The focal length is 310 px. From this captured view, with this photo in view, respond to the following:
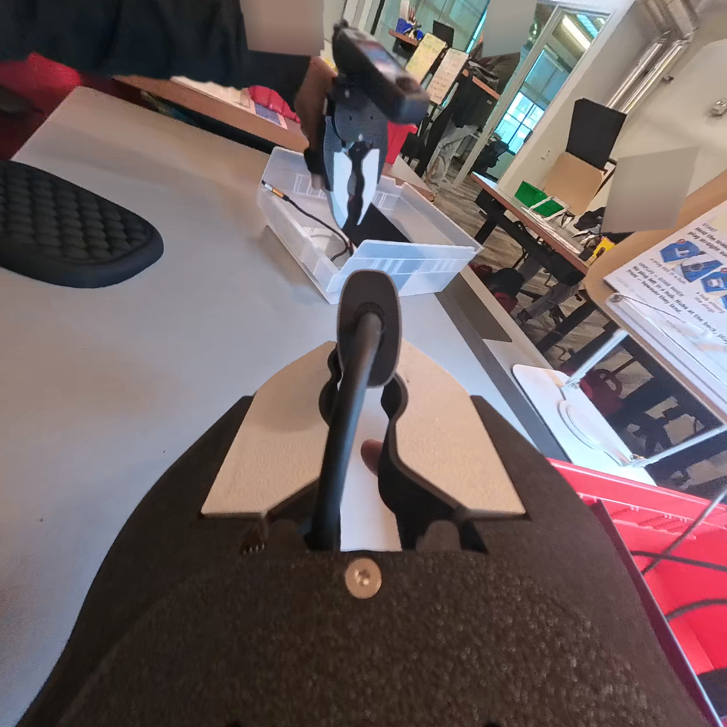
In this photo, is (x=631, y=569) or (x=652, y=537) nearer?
(x=631, y=569)

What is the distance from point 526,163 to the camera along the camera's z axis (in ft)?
14.524

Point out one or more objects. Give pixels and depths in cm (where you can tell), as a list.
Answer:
- grey hub (367, 334): 7.1 cm
- pale table (138, 354): 24.6 cm
- clear bin (413, 251)

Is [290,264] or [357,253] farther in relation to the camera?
[290,264]

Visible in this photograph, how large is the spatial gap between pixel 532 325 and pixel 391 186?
257.9 centimetres

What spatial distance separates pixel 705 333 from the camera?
0.328 m

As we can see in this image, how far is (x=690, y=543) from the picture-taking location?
12.28 inches

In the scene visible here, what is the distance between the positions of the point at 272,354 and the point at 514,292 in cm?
222.9

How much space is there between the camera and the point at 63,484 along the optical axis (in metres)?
0.176

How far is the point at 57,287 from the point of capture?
25.5 centimetres

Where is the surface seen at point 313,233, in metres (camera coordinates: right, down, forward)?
(-0.083, -0.216, 0.506)

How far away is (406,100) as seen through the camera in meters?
0.270

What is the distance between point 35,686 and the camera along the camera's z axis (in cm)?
13.0

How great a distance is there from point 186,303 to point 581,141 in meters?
2.205

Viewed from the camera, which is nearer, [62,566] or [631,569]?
[62,566]

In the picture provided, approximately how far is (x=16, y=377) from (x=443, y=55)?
3.354 m

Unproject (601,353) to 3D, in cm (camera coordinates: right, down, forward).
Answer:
(34.7, -1.5, 44.5)

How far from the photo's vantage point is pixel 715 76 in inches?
126.09
